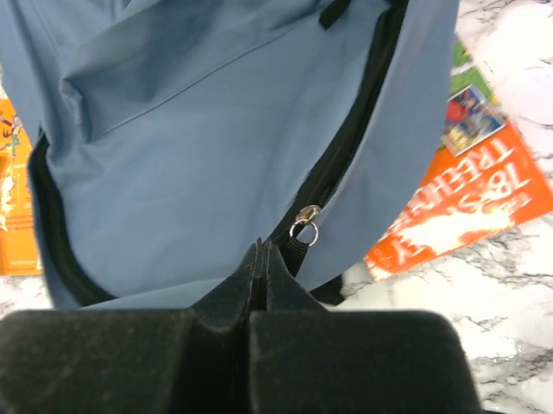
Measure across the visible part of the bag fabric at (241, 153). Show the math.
Actual size ≈ 30.8 cm
Edges: (33, 153), (433, 153)
Size in the image = 433 - 33 = 400 px
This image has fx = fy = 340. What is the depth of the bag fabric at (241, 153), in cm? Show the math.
Distance = focal length × actual size / size in the image = 340 × 30.8 / 400 = 26.2 cm
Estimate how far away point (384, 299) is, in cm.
26.5
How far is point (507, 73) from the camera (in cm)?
25.7
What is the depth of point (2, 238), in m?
0.350
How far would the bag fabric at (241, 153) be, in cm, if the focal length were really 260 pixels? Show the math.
Distance = focal length × actual size / size in the image = 260 × 30.8 / 400 = 20.0 cm
